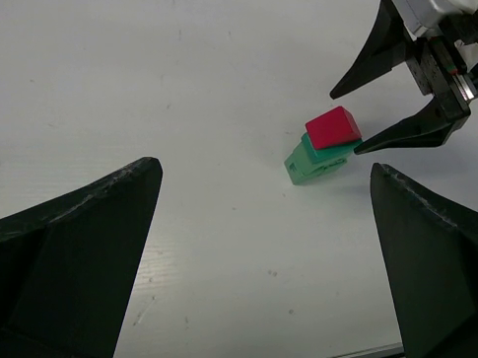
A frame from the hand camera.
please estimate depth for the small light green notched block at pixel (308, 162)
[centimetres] 39.5 centimetres.
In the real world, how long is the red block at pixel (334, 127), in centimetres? 4.6 centimetres.
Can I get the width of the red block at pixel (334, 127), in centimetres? 3.1 centimetres.
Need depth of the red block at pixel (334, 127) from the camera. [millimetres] 371 millimetres.
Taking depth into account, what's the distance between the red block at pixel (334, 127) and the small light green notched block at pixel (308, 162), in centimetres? 4.8 centimetres.
